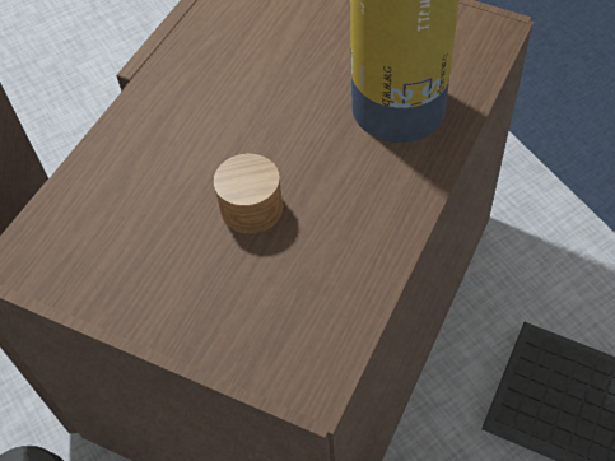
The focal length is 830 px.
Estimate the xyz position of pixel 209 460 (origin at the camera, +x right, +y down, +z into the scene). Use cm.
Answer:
(-8.0, 19.0, 69.3)

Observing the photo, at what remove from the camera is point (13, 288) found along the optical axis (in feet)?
1.949

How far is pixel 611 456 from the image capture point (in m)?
0.783

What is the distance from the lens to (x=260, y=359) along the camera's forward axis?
55.2cm

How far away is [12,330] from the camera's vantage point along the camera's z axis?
0.643 meters

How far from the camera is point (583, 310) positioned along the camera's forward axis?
2.936 ft

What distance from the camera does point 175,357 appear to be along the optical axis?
0.557 m

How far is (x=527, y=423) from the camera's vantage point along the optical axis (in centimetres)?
80.8

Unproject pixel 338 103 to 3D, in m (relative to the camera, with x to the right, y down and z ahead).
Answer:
(0.025, -0.103, 0.678)

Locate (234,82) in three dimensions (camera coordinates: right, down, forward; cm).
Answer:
(-5.9, -12.2, 69.7)

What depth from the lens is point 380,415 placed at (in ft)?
2.257

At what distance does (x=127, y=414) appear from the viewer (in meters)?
0.691
